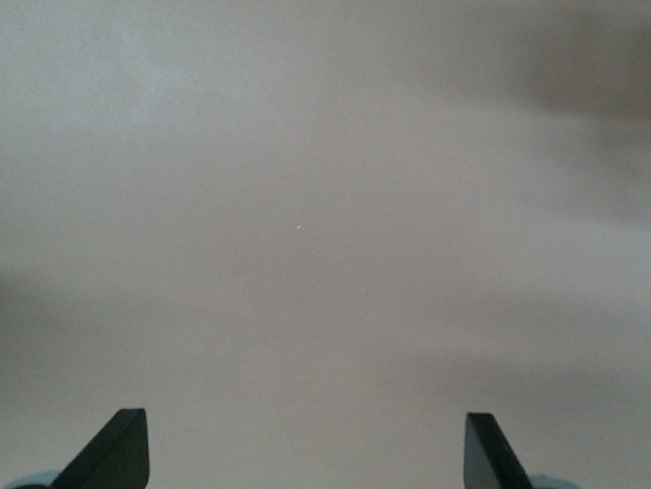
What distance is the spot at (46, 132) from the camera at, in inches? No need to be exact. 22 in
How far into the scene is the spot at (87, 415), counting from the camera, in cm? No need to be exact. 59 cm
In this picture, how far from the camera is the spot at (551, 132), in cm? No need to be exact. 52 cm
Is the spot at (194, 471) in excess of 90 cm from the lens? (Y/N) N
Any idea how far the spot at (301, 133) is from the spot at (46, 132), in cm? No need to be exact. 26 cm
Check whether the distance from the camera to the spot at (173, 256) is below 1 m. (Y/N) Y
